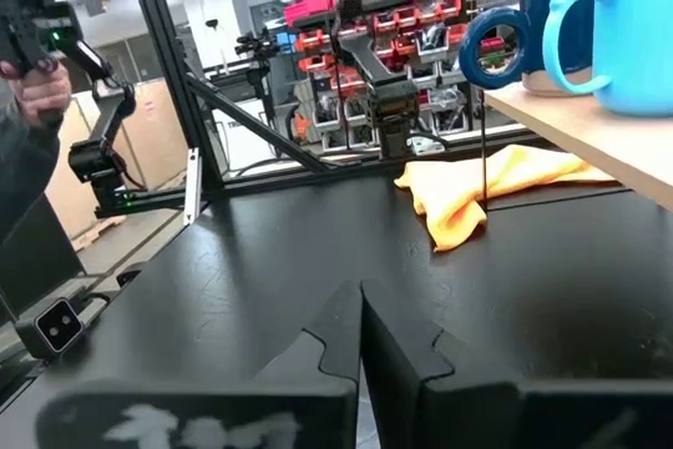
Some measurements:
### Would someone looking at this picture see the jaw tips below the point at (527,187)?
Yes.

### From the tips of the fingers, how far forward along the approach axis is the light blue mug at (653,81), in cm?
16cm forward.

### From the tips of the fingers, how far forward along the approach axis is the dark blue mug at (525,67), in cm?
29cm forward.

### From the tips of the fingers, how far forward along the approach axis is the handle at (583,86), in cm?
18cm forward.

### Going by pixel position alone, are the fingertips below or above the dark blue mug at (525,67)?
In the 2D image, the fingertips are below the dark blue mug at (525,67).

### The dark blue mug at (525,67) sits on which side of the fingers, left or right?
For the dark blue mug at (525,67), it's right.

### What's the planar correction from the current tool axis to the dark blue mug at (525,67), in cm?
The gripper should go 17cm right and 6cm up.

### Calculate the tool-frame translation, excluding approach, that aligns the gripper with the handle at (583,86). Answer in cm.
The gripper should go 16cm right and 5cm up.

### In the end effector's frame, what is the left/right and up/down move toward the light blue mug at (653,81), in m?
Go 0.19m right and 0.05m up.

